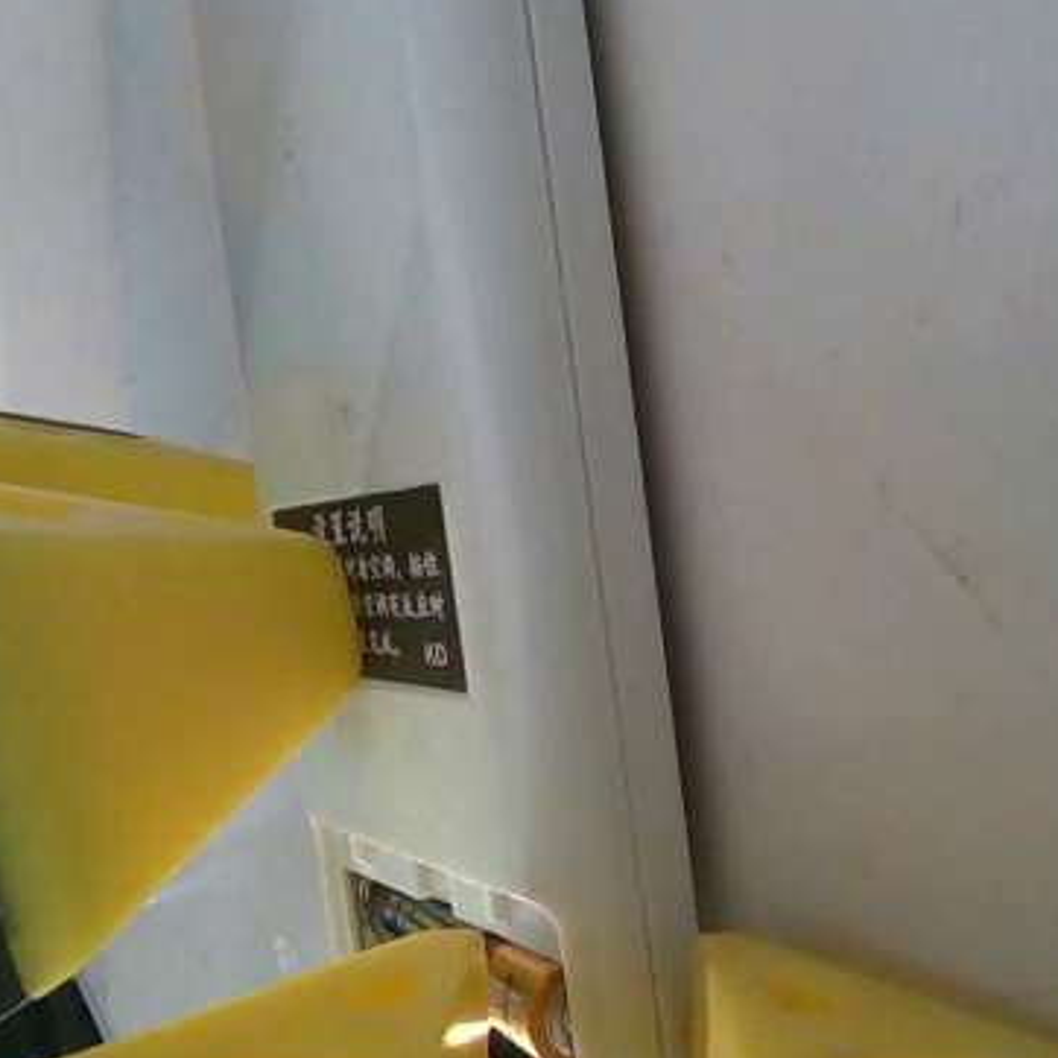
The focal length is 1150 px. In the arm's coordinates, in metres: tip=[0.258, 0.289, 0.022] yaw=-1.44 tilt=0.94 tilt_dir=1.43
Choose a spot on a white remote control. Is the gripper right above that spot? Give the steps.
White remote control: pixel (495, 404)
Spot straight below the gripper: (592, 986)
Gap right in the image ≈ -0.009 m
Gap up in the image ≈ 0.047 m
Image right, in the arm's axes = (cos(yaw), sin(yaw)) = (cos(-1.44), sin(-1.44)) = (0.130, -0.991)
Image up, in the arm's axes = (-sin(yaw), cos(yaw)) = (0.991, 0.130)
Move = gap right · image right + gap up · image up = -0.009 · (0.130, -0.991) + 0.047 · (0.991, 0.130) = (0.045, 0.015) m
Goal = tip + move = (0.258, 0.289) + (0.045, 0.015) = (0.303, 0.304) m
Distance to move = √(0.045² + 0.015²) = 0.047 m
Lined up (within 0.02 m)? 0.047 ≥ 0.02, so no
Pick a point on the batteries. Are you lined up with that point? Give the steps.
Batteries: pixel (536, 1001)
Spot straight below the gripper: (592, 986)
Gap right in the image ≈ -0.003 m
Gap up in the image ≈ -0.002 m
Image right, in the arm's axes = (cos(yaw), sin(yaw)) = (cos(-1.44), sin(-1.44)) = (0.130, -0.991)
Image up, in the arm's axes = (-sin(yaw), cos(yaw)) = (0.991, 0.130)
Move = gap right · image right + gap up · image up = -0.003 · (0.130, -0.991) + (-0.002) · (0.991, 0.130) = (-0.002, 0.003) m
Goal = tip + move = (0.258, 0.289) + (-0.002, 0.003) = (0.256, 0.292) m
Distance to move = √((-0.002)² + 0.003²) = 0.004 m
Lined up (within 0.02 m)? 0.004 < 0.02, so yes
